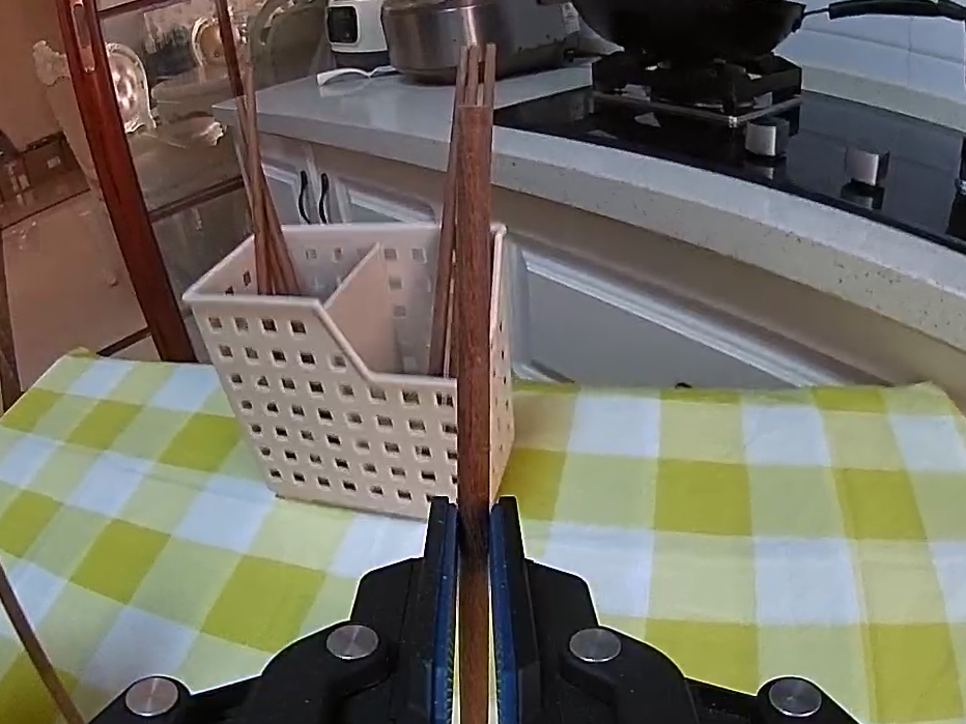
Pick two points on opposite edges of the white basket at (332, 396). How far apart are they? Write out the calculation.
True size ≈ 16.1 cm
Opposite edges: (307, 225), (338, 503)
Size in the image = √((338 - 307)² + (503 - 225)²) = 280 px
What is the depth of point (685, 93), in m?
0.68
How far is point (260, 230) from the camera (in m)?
0.34
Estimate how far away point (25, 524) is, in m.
0.37
